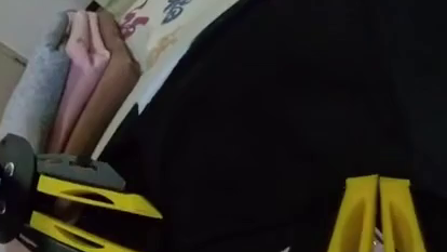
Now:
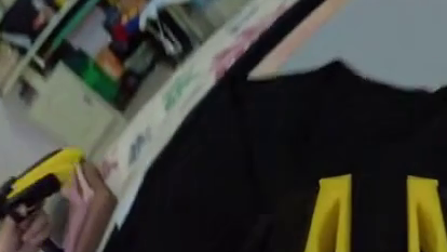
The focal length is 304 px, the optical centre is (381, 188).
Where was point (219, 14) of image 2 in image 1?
out of view
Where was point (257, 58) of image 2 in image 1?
out of view
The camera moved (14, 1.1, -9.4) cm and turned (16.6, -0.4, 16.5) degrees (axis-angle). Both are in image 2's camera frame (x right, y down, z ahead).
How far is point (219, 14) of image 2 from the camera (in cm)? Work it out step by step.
Same point in image 1: out of view, so can't triangulate
Estimated depth ≈ 186.4 cm
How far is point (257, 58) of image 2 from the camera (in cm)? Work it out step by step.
Same point in image 1: out of view, so can't triangulate
Estimated depth ≈ 42.3 cm
